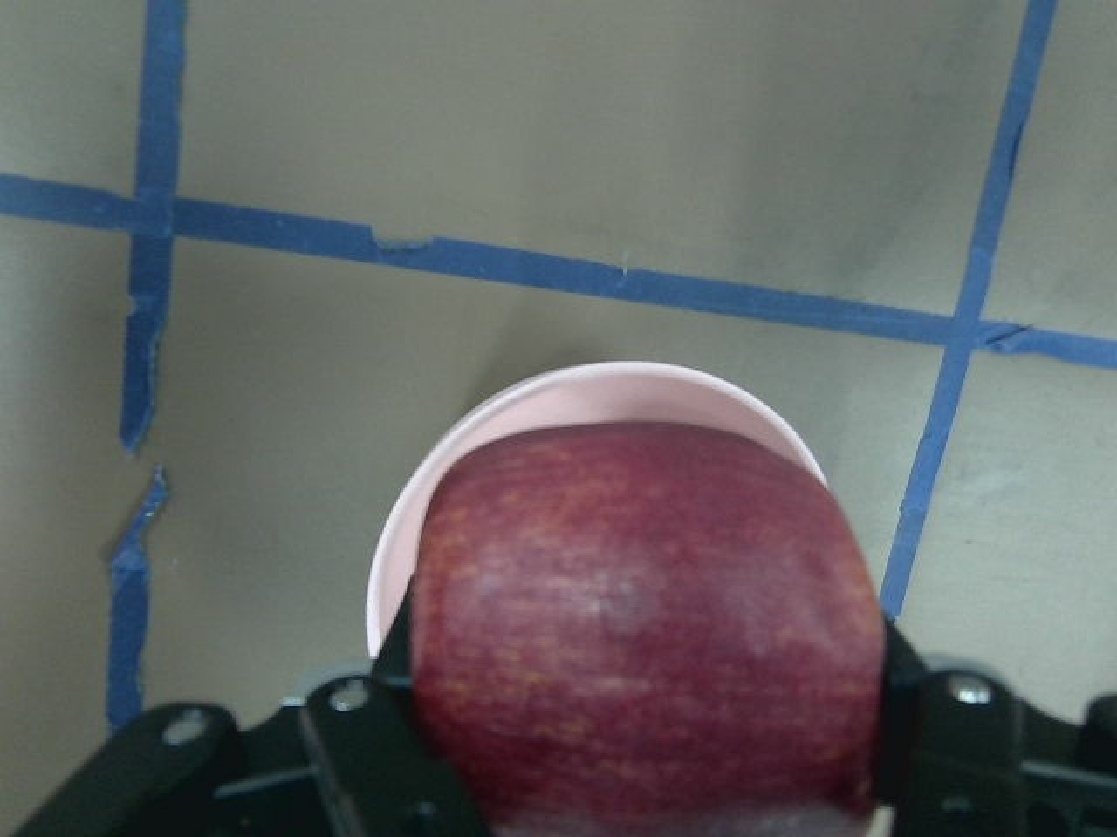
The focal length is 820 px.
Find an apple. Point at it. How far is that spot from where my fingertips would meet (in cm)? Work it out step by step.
Where the fingertips would meet: pixel (631, 613), depth: about 15.9 cm
Apple: pixel (650, 628), depth: about 10.6 cm
Ahead = object depth - fingertip depth = 10.6 - 15.9 = -5.3 cm
Right of the fingertips: about -0.1 cm
Down from the fingertips: about -1.1 cm
Distance = sqrt(ahead^2 + right^2 + down^2) = sqrt((-5.3)^2 + (-0.1)^2 + (-1.1)^2) = 5.4 cm
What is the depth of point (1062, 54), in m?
0.250
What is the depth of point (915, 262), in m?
0.256
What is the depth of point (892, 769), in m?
0.111
